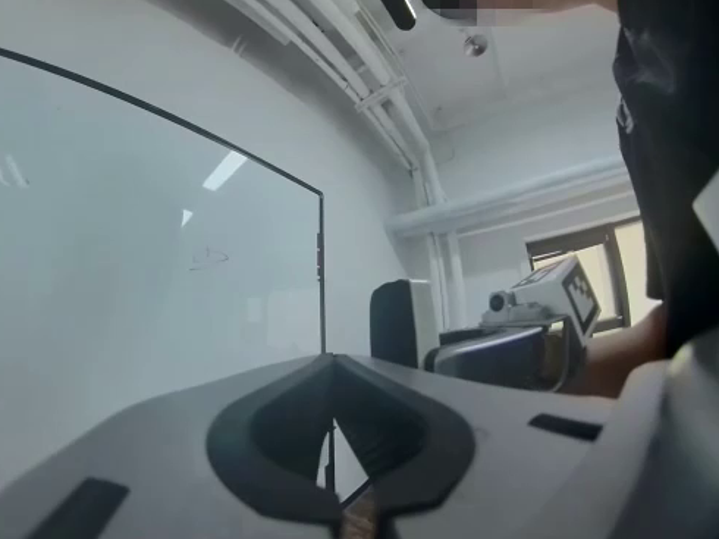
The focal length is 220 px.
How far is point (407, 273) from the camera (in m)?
2.181
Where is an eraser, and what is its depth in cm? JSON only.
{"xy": [401, 322], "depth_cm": 14.7}
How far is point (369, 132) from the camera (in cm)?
220.5
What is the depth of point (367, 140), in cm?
212.3
